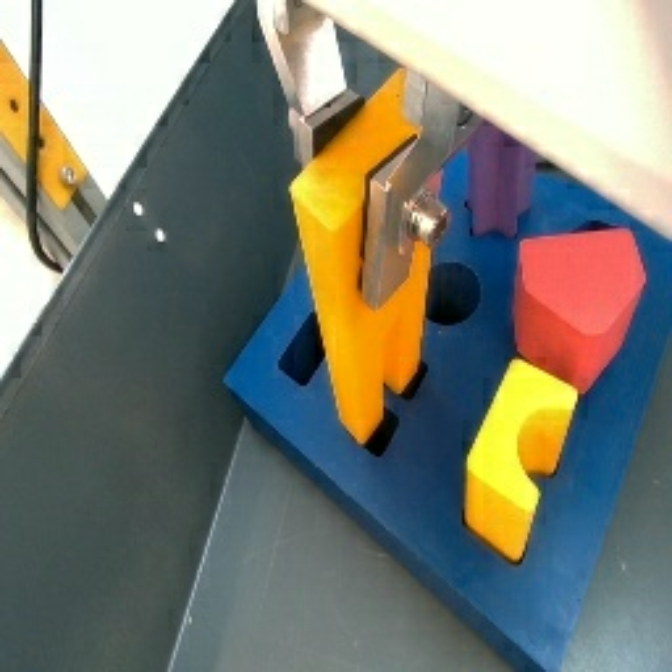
1. Depth check: which is nearer the camera, the blue board @ x=284, y=400 or the spot at pixel x=297, y=35?
the spot at pixel x=297, y=35
2. How far does the spot at pixel x=269, y=148 lie from the point of view of this shot?
0.398 m
3. Calculate the distance from the spot at pixel x=269, y=148 to the blue board @ x=284, y=400.
0.210 m
4. Which has the larger depth value, the spot at pixel x=376, y=494 or the spot at pixel x=101, y=166?
the spot at pixel x=101, y=166
